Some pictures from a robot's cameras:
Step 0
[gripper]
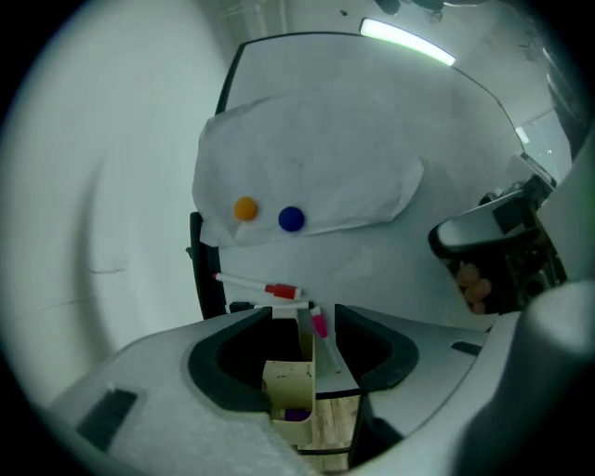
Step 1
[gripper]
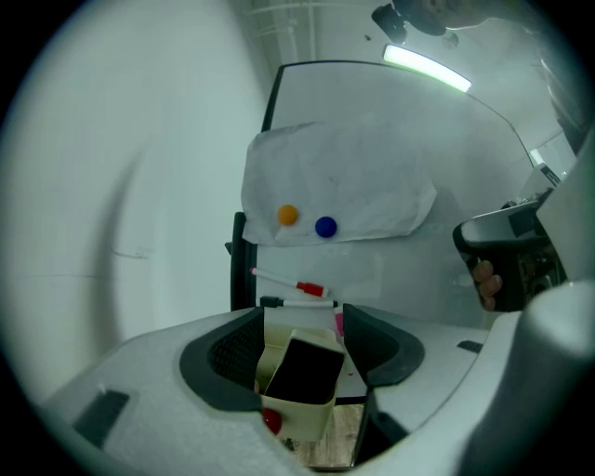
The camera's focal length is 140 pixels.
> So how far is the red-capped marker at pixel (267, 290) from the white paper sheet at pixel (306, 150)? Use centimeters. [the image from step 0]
17.5 cm.
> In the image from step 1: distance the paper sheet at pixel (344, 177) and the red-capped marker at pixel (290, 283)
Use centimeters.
17.0 cm.
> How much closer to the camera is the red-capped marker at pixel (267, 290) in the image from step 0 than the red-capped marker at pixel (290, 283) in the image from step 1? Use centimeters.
3.0 cm.
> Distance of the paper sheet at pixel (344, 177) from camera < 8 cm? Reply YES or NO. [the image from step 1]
NO.
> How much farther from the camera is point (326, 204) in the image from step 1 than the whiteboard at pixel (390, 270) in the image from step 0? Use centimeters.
3.9 cm.
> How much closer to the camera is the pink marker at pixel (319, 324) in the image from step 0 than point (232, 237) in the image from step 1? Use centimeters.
4.8 cm.
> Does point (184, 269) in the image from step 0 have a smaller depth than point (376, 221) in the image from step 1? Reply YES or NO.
NO.
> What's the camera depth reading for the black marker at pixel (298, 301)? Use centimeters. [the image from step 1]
17.9 cm.
